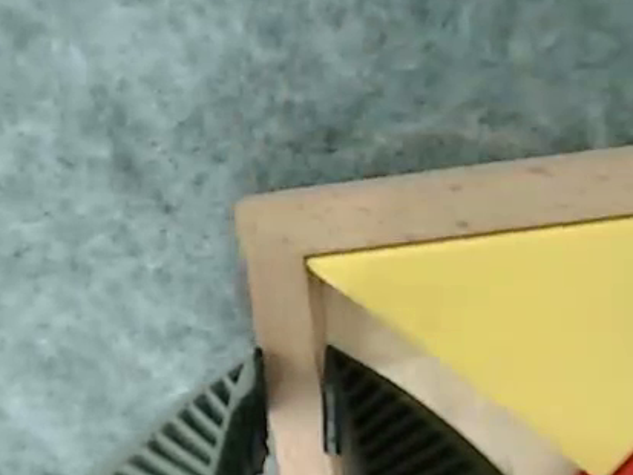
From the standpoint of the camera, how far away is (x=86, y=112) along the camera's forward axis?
0.385 ft

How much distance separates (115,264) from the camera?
123 mm

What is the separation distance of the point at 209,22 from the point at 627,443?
103 millimetres

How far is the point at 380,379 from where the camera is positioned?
0.112 m

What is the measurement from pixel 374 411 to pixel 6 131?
0.076m

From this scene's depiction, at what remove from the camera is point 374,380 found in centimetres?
11.1

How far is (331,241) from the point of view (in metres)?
0.112

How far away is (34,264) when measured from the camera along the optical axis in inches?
4.85

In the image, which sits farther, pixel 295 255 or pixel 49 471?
pixel 49 471

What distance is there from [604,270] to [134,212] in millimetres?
80

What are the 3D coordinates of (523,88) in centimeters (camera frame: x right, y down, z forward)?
(3.4, -2.5, 11.6)

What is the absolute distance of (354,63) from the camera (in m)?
0.116

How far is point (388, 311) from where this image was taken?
0.380 feet

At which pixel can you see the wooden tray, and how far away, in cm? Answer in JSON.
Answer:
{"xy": [466, 199], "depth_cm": 11.0}

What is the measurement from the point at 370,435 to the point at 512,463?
4.5 centimetres

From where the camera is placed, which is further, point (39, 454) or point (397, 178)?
point (39, 454)

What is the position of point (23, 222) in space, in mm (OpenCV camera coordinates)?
(-50, -2, 121)
